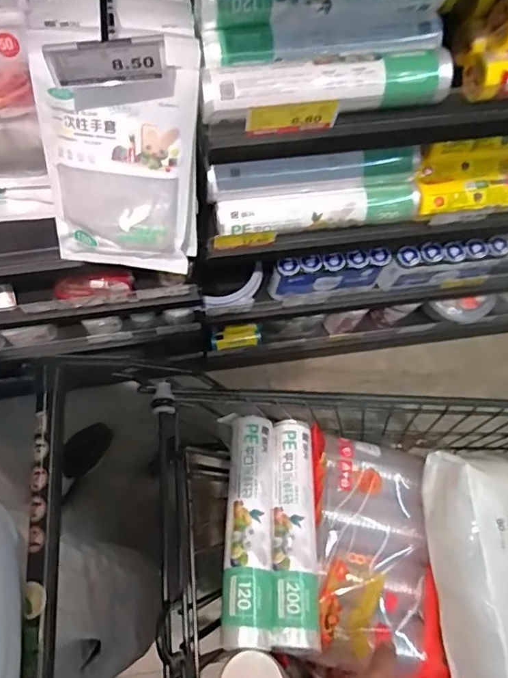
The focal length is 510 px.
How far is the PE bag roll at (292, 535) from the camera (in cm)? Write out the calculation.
Opposite edges: (296, 421), (295, 651)
Actual span ~ 27.4 cm
Apparent span = sqrt((296 - 295)**2 + (651 - 421)**2) = 230 px
Distance from the camera = focal length * actual span / apparent span = 510 * 27.4 / 230 = 60.8 cm
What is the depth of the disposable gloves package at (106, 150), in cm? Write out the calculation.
Opposite edges: (168, 66), (168, 273)
Actual span ~ 23.0 cm
Apparent span = 273 - 66 = 207 px
Distance from the camera = focal length * actual span / apparent span = 510 * 23.0 / 207 = 56.7 cm
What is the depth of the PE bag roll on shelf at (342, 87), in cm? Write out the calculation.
Opposite edges: (202, 96), (452, 76)
Actual span ~ 25.9 cm
Apparent span = sqrt((452 - 202)**2 + (96 - 76)**2) = 251 px
Distance from the camera = focal length * actual span / apparent span = 510 * 25.9 / 251 = 52.6 cm
